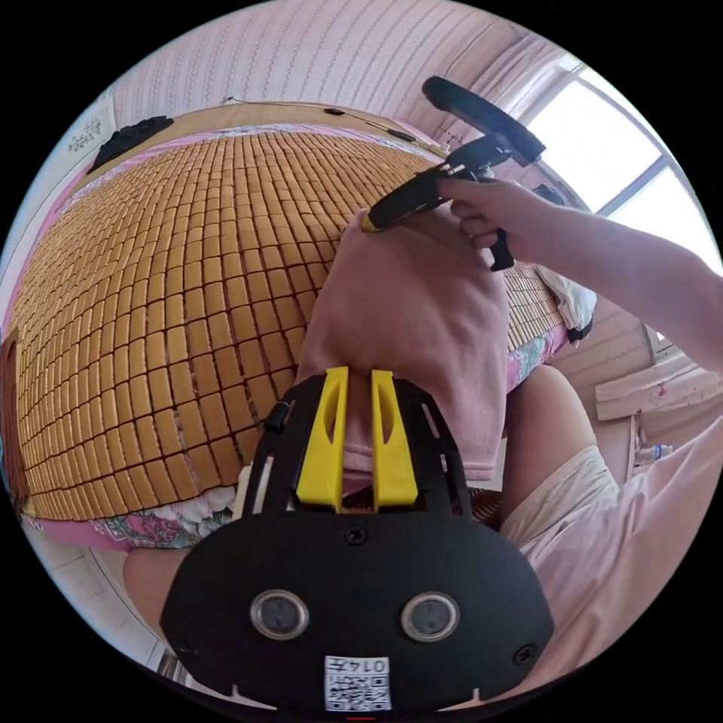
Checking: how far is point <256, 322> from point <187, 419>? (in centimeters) 10.9 centimeters
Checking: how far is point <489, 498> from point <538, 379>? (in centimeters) 26.3 centimeters
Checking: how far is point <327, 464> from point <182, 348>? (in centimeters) 18.5 centimeters
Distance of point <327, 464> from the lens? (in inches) 2.7 inches
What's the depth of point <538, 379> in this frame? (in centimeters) 35.2 centimeters
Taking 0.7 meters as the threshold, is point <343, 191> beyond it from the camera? no
